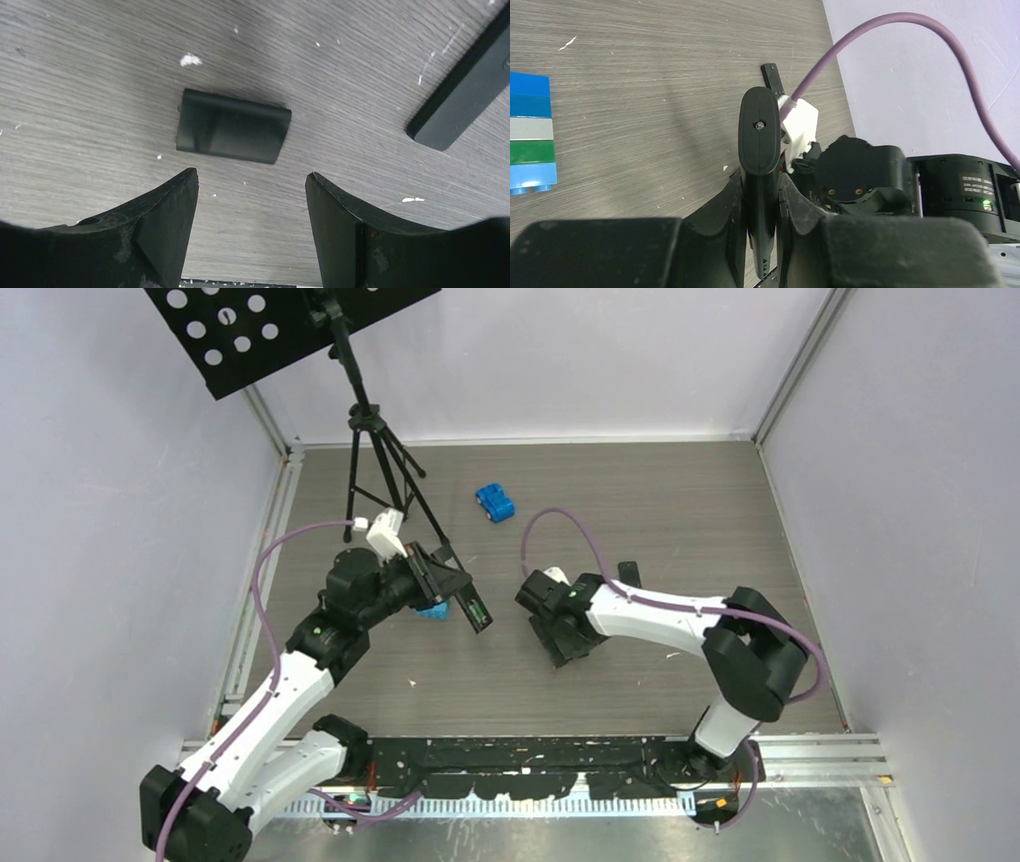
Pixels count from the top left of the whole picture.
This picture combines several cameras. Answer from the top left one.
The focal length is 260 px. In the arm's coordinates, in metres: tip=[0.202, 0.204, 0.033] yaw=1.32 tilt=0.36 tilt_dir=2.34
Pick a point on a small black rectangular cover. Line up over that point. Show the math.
Small black rectangular cover: at (233, 126)
Going straight down, the gripper lands at: (246, 156)
Error right in the picture ≈ -0.007 m
Error up in the picture ≈ 0.022 m
Picture right, in the arm's axes = (cos(yaw), sin(yaw)) = (cos(1.32), sin(1.32)) = (0.248, 0.969)
Picture up, in the arm's axes = (-sin(yaw), cos(yaw)) = (-0.969, 0.248)
Move = error right × picture right + error up × picture up = -0.007 × (0.248, 0.969) + 0.022 × (-0.969, 0.248) = (-0.023, -0.001) m
New position = tip + move = (0.202, 0.204) + (-0.023, -0.001) = (0.179, 0.203) m
Distance to move = √((-0.023)² + (-0.001)²) = 0.023 m
Already lined up (within 0.02 m)? 0.023 ≥ 0.02, so no
